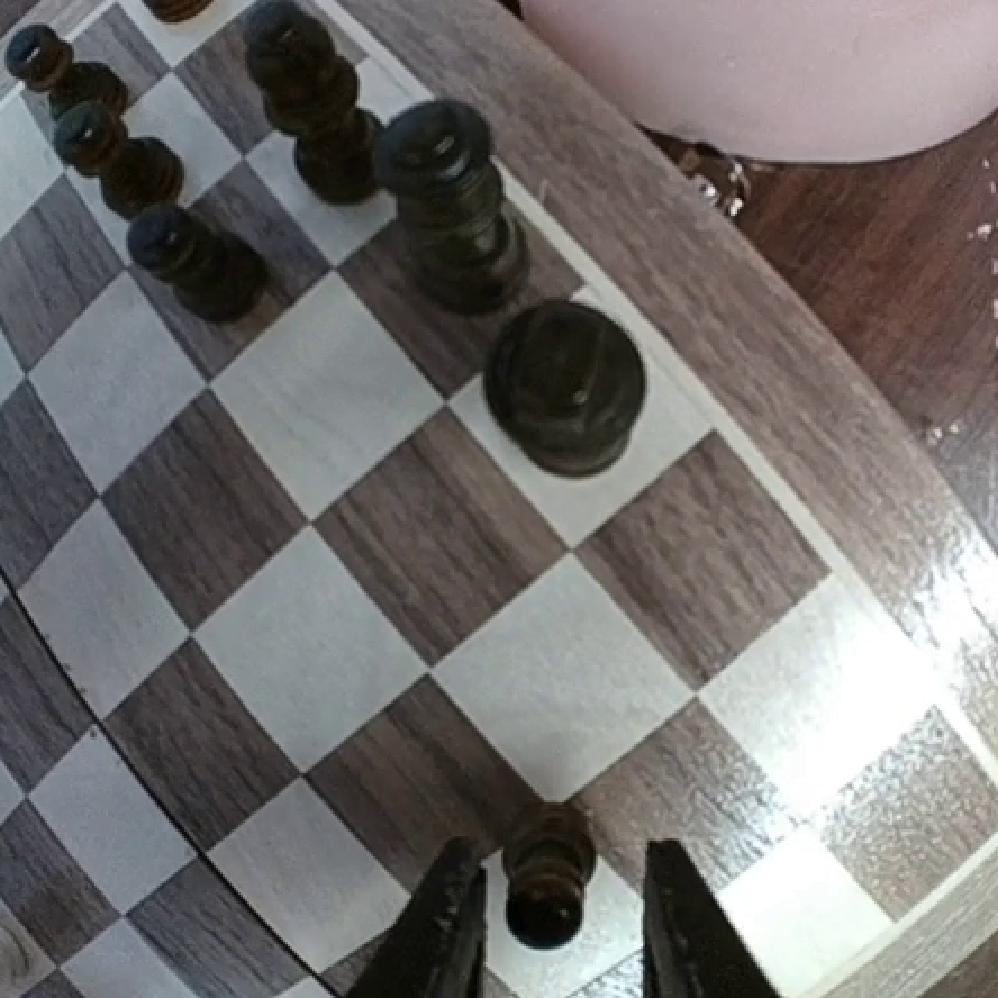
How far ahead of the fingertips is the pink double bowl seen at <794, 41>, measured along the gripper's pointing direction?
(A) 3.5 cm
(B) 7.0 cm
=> B
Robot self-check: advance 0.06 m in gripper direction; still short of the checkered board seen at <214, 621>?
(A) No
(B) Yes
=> A
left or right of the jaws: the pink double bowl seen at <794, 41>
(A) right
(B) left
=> A
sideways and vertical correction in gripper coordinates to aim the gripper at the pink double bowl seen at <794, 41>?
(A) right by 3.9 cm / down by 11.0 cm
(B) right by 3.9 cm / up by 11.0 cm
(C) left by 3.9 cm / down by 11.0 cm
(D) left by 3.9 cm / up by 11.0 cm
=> B
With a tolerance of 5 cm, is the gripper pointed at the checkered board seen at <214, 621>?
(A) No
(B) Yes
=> A
